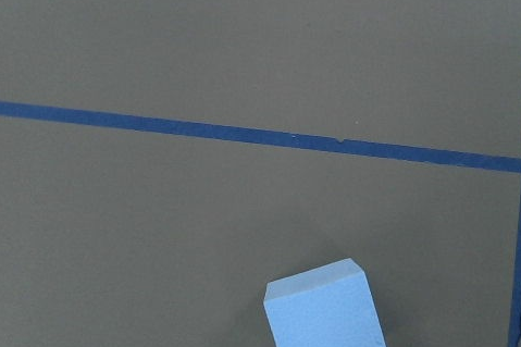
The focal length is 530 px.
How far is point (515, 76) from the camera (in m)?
0.370
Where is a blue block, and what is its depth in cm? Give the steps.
Pixel: (321, 312)
Endpoints: (276, 343), (376, 315)
Size in the image = √((376 − 276)² + (343 − 315)²) = 104 px
Actual size ≈ 5.4 cm
Distance from the camera = focal length × actual size ÷ size in the image = 530 × 5.4 ÷ 104 = 27.5 cm
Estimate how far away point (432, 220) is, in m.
0.365
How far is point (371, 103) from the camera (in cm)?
36.6
